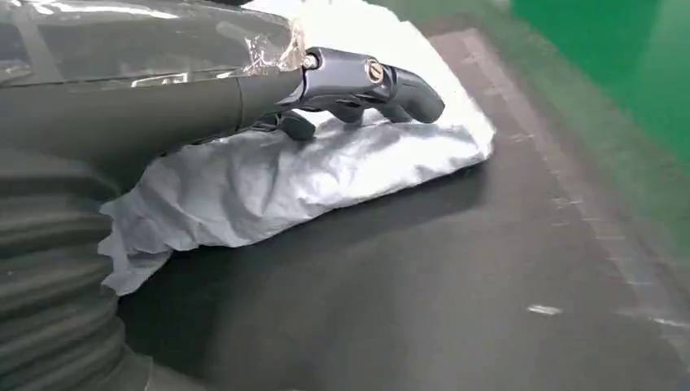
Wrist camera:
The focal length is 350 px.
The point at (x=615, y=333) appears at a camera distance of 5.4 in.
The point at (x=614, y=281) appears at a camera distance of 6.0 in.
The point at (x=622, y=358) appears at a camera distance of 5.1 in.
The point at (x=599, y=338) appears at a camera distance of 5.4 in.
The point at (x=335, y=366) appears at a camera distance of 6.2 in.
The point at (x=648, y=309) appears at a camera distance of 5.5 in.
